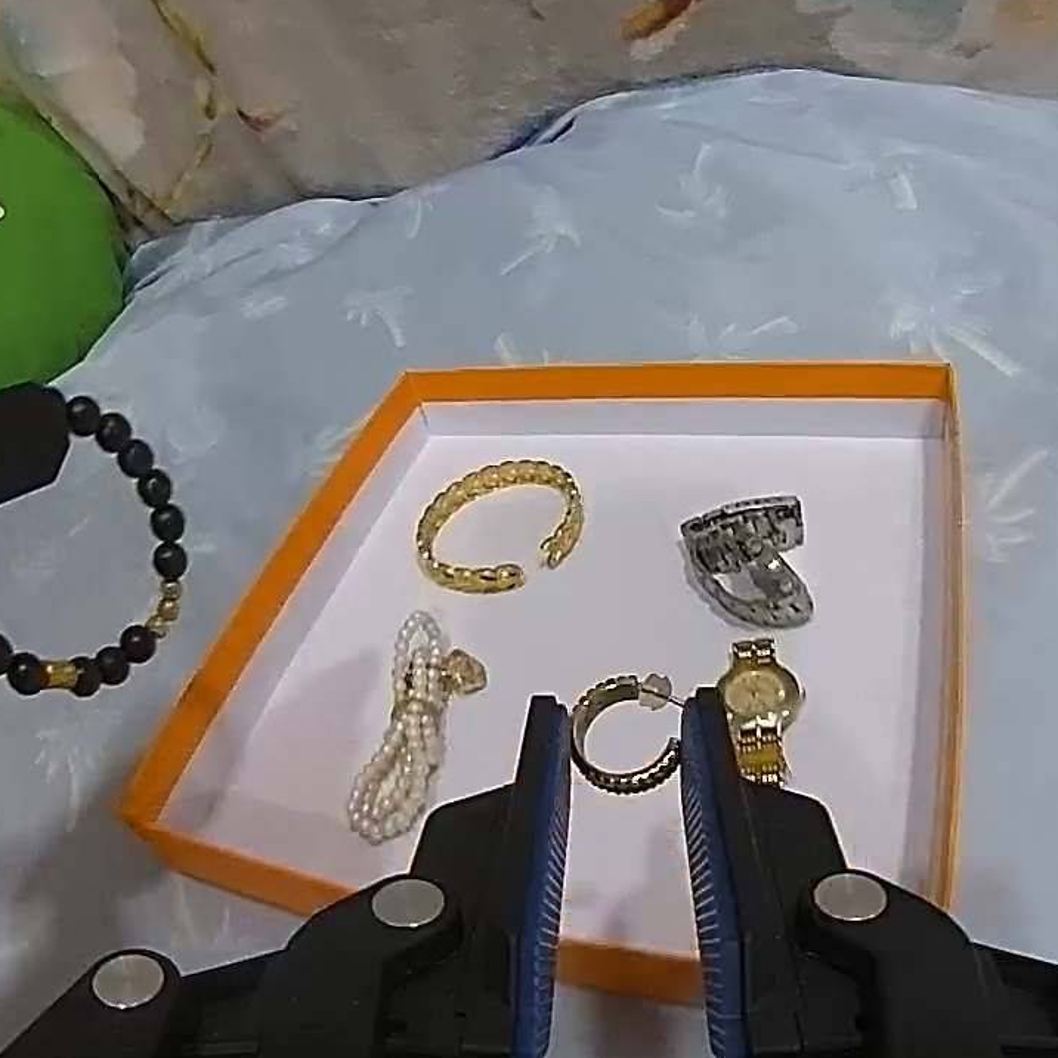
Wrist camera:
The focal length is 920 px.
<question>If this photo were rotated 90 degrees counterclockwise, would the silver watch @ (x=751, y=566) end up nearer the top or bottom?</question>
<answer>top</answer>
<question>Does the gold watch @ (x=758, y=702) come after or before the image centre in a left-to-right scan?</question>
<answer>after</answer>
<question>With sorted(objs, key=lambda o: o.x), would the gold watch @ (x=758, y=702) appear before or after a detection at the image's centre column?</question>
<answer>after</answer>
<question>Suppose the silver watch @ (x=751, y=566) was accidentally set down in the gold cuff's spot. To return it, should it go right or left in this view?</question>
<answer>right</answer>
